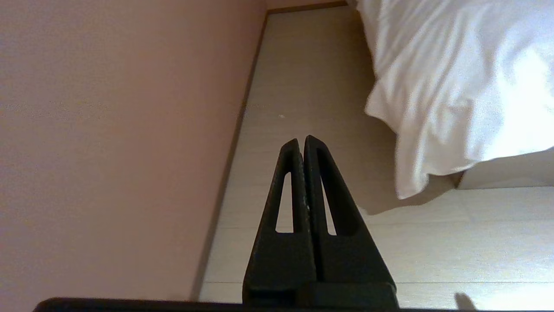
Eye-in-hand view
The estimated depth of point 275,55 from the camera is 1882 mm.
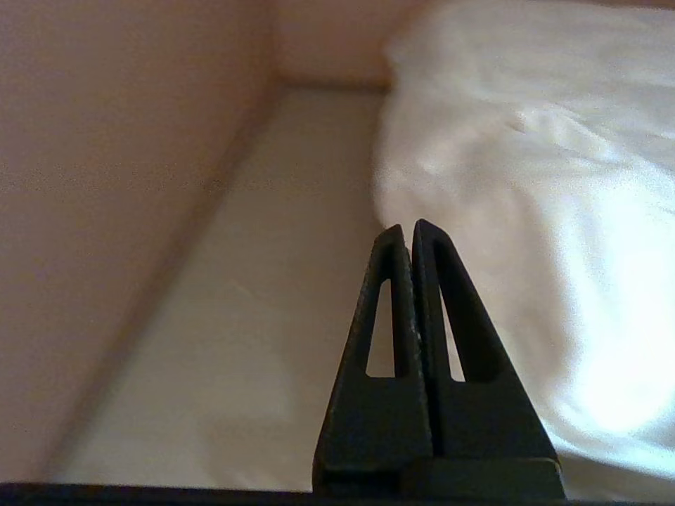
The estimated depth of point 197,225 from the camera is 1416 mm.
